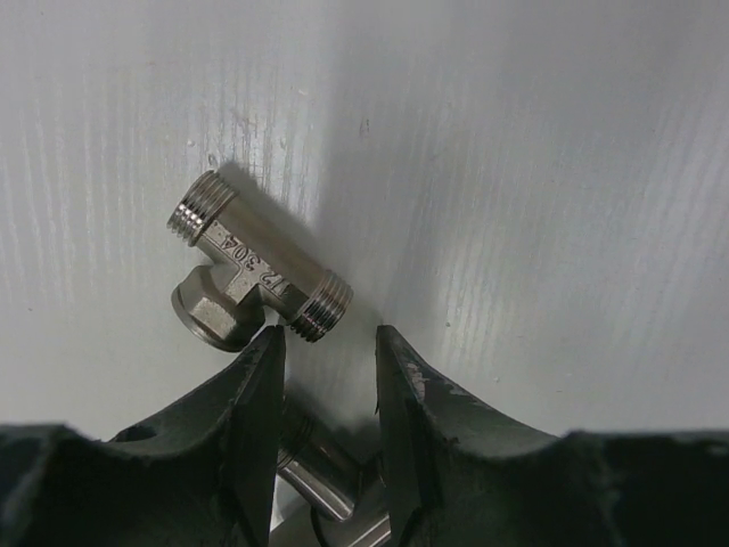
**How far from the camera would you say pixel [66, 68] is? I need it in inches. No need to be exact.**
5in

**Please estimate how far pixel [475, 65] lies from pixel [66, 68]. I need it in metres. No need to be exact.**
0.11m

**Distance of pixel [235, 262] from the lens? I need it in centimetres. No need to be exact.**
13cm

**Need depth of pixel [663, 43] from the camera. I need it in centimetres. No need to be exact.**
12cm

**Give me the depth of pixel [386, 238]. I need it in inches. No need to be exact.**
5in

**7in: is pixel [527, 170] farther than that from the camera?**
no

